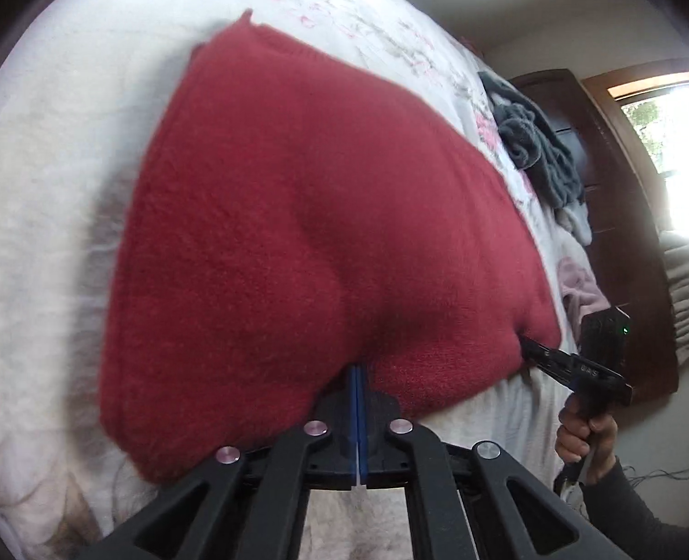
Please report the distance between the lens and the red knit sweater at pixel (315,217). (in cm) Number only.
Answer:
10.3
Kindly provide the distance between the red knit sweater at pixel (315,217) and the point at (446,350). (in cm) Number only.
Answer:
10.0
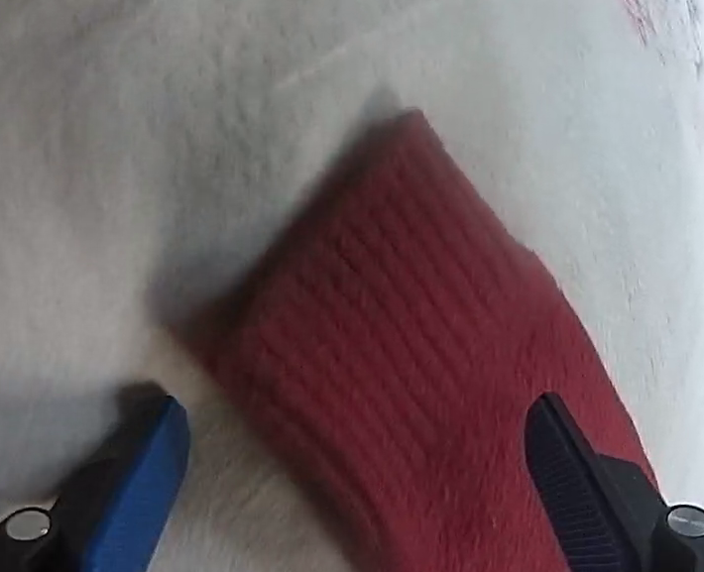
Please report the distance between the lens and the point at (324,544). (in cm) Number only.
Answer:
13.0
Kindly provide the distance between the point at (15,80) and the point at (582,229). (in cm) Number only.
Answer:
19.8
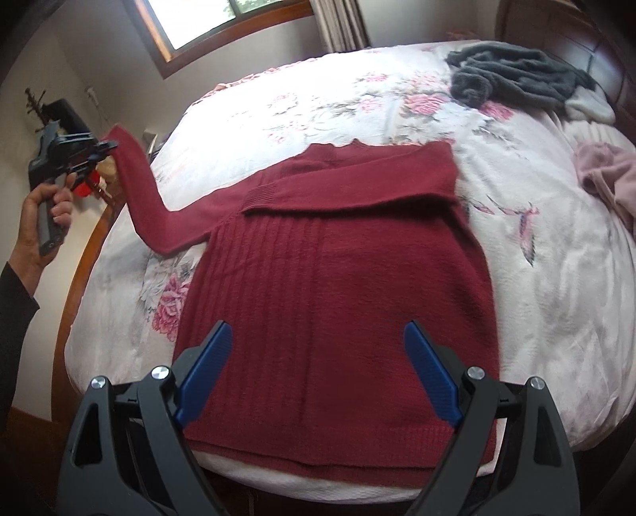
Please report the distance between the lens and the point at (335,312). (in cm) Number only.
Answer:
30.7
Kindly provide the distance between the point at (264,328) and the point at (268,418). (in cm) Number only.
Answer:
12.6
